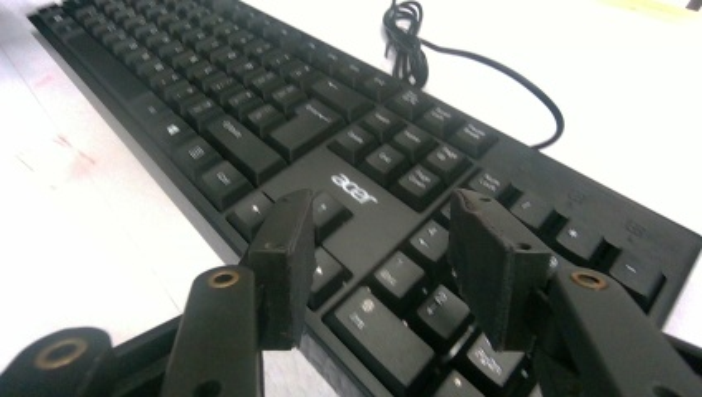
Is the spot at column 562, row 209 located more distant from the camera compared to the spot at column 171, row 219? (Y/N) N
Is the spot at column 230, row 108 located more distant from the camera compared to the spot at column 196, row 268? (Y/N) Y
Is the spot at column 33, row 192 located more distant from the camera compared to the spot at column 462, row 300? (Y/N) Y
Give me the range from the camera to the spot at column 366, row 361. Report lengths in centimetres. 11.2
